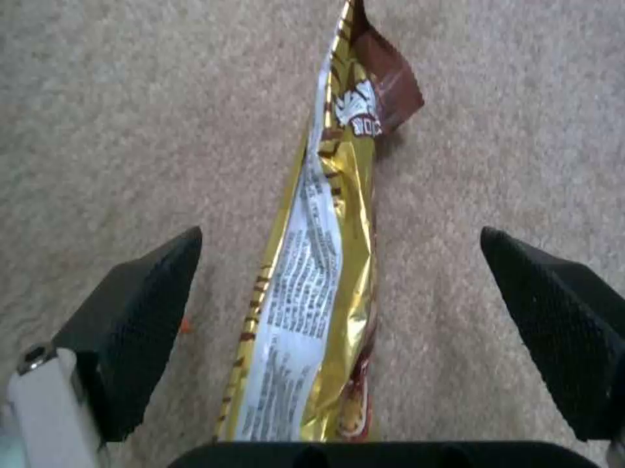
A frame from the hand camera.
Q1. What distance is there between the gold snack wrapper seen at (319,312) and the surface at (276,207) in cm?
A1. 4.8 cm

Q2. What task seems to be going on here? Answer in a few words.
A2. Picking up a wrapper

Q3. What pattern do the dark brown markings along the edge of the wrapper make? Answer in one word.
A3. Stripes

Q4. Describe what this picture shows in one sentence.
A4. A shiny gold and brown wrapper with a white printed panel lies on a beige carpet between two black gripper fingers.

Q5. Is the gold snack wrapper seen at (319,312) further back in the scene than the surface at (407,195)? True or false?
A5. false

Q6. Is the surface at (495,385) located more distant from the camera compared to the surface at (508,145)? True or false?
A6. false

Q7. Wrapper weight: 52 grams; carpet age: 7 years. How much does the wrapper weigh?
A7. 52 grams

